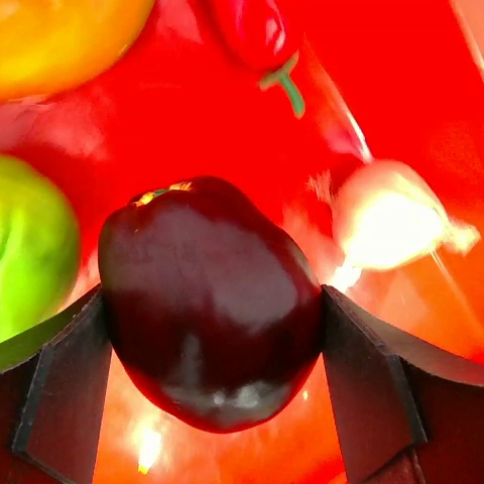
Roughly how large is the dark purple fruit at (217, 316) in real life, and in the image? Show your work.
True size ~ 8.1 cm
Opposite edges: (146, 192), (274, 416)
Size in the image = sqrt((274 - 146)**2 + (416 - 192)**2) = 258 px
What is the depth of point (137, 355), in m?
0.12
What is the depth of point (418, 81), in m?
0.13
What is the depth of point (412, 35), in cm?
12.0
